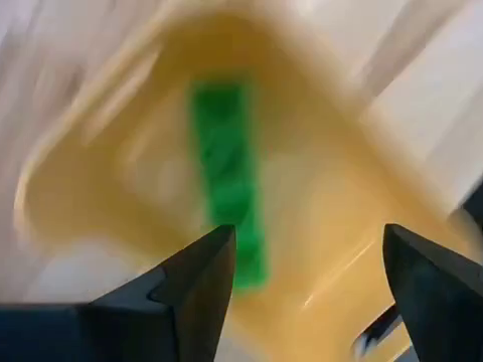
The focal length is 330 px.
> distance left right from fingers to the long green studded brick located at (227,176)? I need it in inches.
Left 1.8 inches
> how far till the fingertips are even with the long green studded brick located at (227,176)
I need it in inches.
3.8 inches
